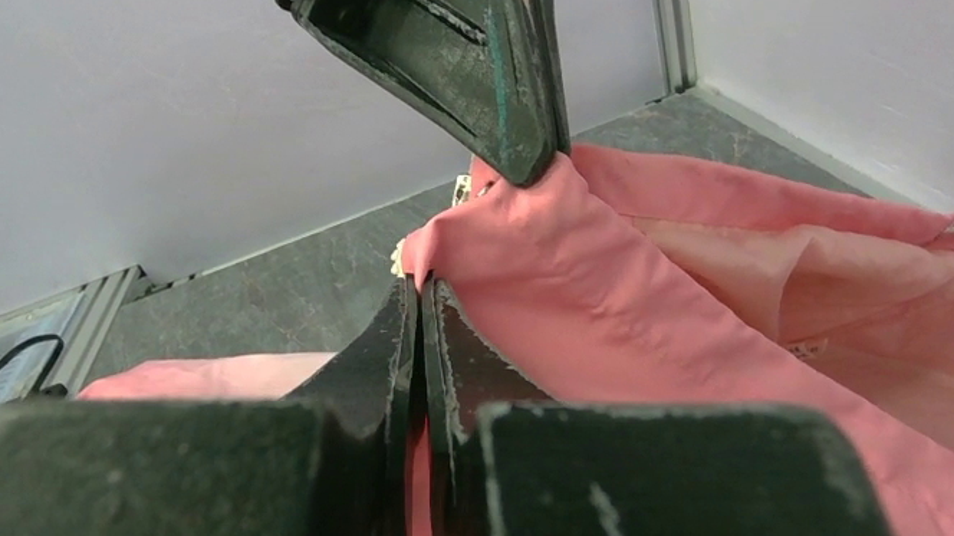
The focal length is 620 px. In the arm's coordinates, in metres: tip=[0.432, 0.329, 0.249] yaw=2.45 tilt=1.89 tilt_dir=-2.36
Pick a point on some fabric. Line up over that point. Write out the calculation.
Fabric: pixel (665, 278)
Going straight down, the gripper lands at: (421, 288)
Gap right in the picture: about 0.058 m
Gap up in the picture: about 0.002 m
Picture right, in the arm's axes = (cos(yaw), sin(yaw)) = (cos(2.45), sin(2.45)) = (-0.770, 0.638)
Picture up, in the arm's axes = (-sin(yaw), cos(yaw)) = (-0.638, -0.770)
Move = gap right * picture right + gap up * picture up = 0.058 * (-0.770, 0.638) + 0.002 * (-0.638, -0.770) = (-0.046, 0.035) m
Goal = tip + move = (0.432, 0.329) + (-0.046, 0.035) = (0.386, 0.364) m
Length of the move = sqrt((-0.046)^2 + 0.035^2) = 0.058 m
Already lined up (within 0.02 m)? 0.058 >= 0.02, so no
